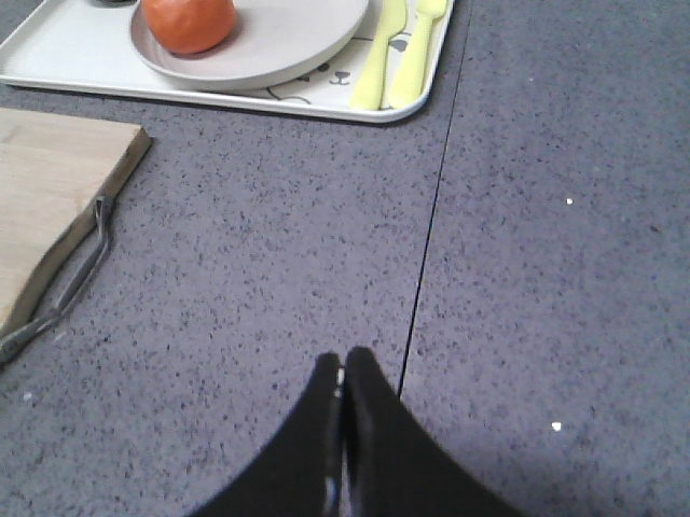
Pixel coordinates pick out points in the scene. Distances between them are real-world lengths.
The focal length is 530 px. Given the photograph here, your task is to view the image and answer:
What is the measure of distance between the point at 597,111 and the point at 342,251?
20.2 centimetres

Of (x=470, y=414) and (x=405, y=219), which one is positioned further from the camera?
(x=405, y=219)

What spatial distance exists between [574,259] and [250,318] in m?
0.183

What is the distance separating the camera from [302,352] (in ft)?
0.921

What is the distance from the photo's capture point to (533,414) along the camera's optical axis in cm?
25.1

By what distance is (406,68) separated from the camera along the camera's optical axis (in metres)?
0.396

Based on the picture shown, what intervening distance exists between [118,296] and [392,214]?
171 mm

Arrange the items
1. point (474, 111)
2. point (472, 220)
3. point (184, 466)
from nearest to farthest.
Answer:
point (184, 466), point (472, 220), point (474, 111)

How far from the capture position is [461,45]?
1.376 feet

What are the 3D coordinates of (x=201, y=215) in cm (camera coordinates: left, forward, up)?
(9.1, 34.4, 2.0)

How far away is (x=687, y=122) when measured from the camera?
1.142 feet

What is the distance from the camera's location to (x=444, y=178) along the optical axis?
342 mm

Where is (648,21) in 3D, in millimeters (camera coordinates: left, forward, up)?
(-237, 414, 174)

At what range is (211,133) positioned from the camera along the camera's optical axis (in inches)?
15.36

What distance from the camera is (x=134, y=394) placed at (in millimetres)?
277

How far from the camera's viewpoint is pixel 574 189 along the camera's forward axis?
326mm

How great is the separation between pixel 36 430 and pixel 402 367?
18.8 centimetres

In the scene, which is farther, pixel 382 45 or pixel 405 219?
pixel 382 45

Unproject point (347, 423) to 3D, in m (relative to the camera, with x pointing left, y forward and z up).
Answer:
(-0.001, 0.089, -0.030)

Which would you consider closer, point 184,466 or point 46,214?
point 184,466

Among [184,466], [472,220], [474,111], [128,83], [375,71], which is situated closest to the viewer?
[184,466]

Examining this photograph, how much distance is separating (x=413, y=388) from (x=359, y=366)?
170 millimetres

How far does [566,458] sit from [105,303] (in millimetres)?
256
